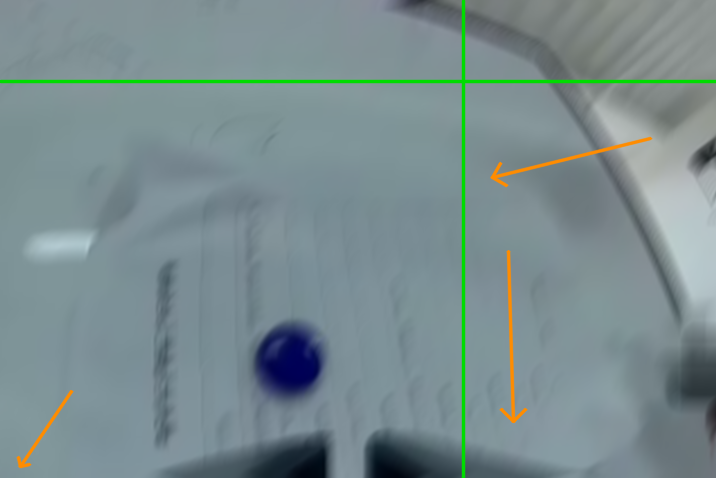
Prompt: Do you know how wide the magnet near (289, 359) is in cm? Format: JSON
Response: {"result_cm": 3.2}

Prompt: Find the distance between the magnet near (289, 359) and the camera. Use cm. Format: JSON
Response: {"result_cm": 15.2}

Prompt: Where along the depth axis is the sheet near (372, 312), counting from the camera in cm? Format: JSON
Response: {"result_cm": 17.9}

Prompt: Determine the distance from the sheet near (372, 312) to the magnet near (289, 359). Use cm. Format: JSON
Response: {"result_cm": 5.3}

